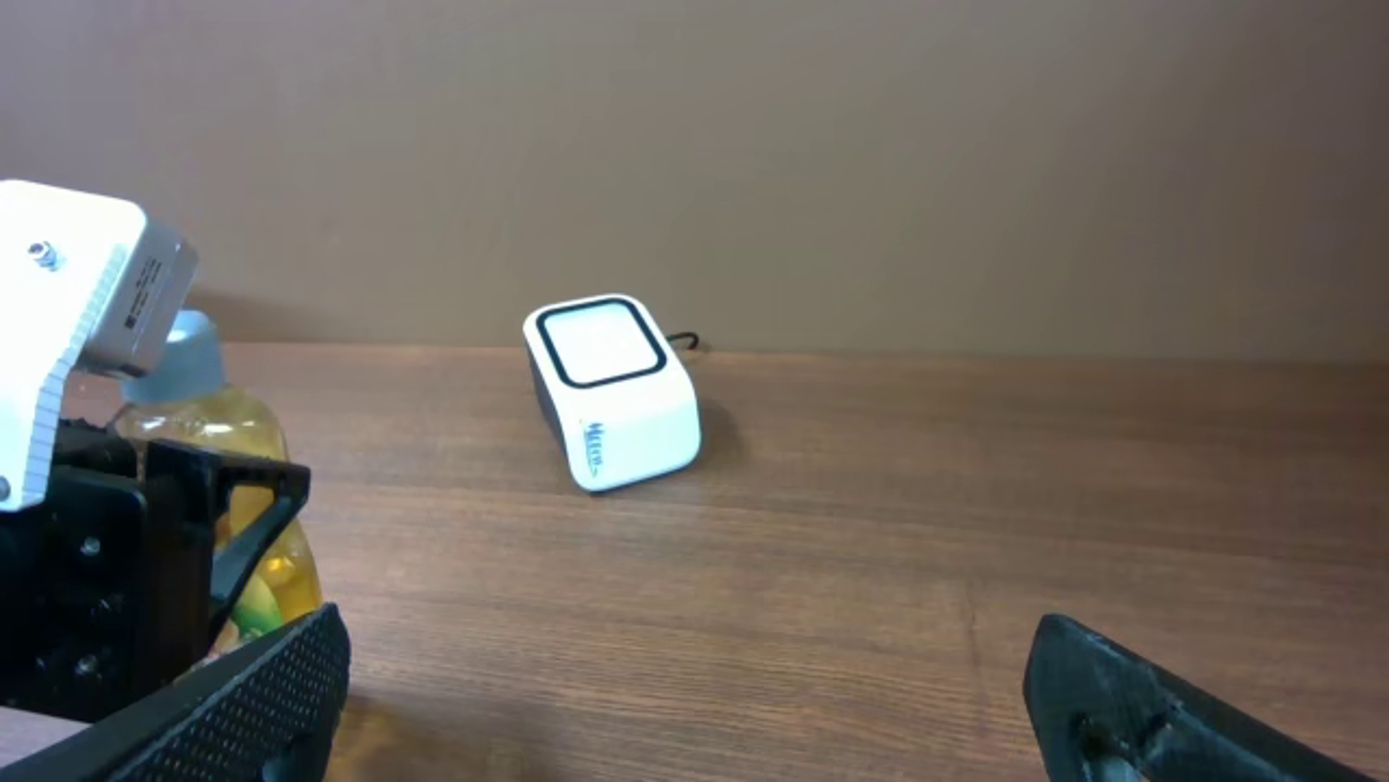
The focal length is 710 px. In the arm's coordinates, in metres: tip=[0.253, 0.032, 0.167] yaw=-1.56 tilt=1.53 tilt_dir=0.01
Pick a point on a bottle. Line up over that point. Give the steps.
Bottle: pixel (185, 405)
Spot straight below the gripper: below the picture
Offset right in the picture ≈ -0.173 m
Offset up in the picture ≈ 0.141 m
Picture right, in the arm's axes = (cos(yaw), sin(yaw)) = (cos(-1.56), sin(-1.56)) = (0.011, -1.000)
Picture up, in the arm's axes = (-sin(yaw), cos(yaw)) = (1.000, 0.011)
Move = offset right · picture right + offset up · picture up = -0.173 · (0.011, -1.000) + 0.141 · (1.000, 0.011) = (0.139, 0.175) m
Target = tip + move = (0.253, 0.032) + (0.139, 0.175) = (0.392, 0.207) m
Length of the move = √(0.139² + 0.175²) = 0.223 m
Lined up before the move (within 0.02 m)? 0.223 ≥ 0.02, so no
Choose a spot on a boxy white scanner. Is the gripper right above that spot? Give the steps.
Boxy white scanner: pixel (615, 389)
Spot straight below the gripper: below the picture
Offset right in the picture ≈ -0.052 m
Offset up in the picture ≈ 0.325 m
Picture right, in the arm's axes = (cos(yaw), sin(yaw)) = (cos(-1.56), sin(-1.56)) = (0.011, -1.000)
Picture up, in the arm's axes = (-sin(yaw), cos(yaw)) = (1.000, 0.011)
Move = offset right · picture right + offset up · picture up = -0.052 · (0.011, -1.000) + 0.325 · (1.000, 0.011) = (0.324, 0.056) m
Target = tip + move = (0.253, 0.032) + (0.324, 0.056) = (0.577, 0.088) m
Length of the move = √(0.324² + 0.056²) = 0.329 m
Lined up (within 0.02 m)? 0.329 ≥ 0.02, so no
